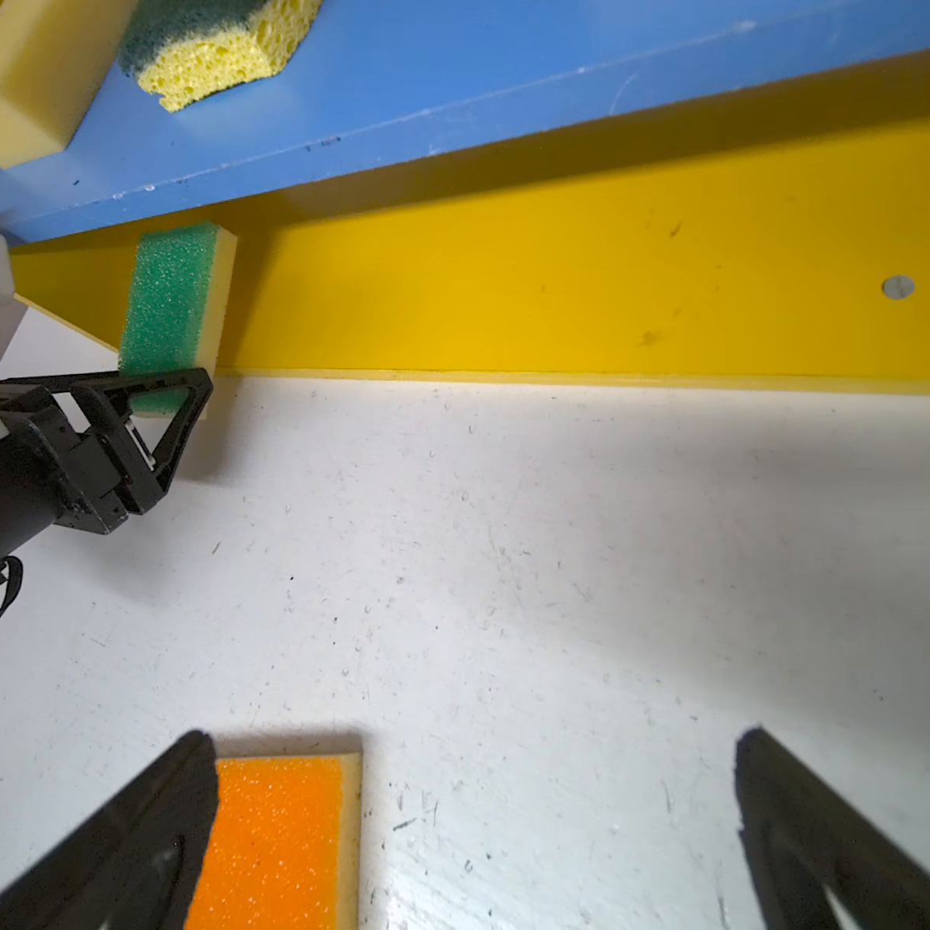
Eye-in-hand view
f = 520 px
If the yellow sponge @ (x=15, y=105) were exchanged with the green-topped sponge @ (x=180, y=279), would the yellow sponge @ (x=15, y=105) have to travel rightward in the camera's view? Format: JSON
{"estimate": "yes"}
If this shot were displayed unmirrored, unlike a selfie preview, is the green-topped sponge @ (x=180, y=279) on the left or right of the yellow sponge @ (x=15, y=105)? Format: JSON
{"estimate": "right"}
